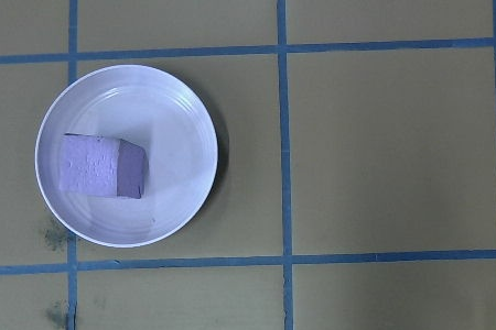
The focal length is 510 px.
To fill a windowsill from end to end, which would you need a smaller number of, the purple block near (99, 166) or the plate near (136, 103)?
[1] the plate [2] the purple block
1
Shooting from very close at one fixed distance, which of the plate near (136, 103) or the purple block near (99, 166) would need fewer photos stitched together to cover all of it?
[1] the plate [2] the purple block
2
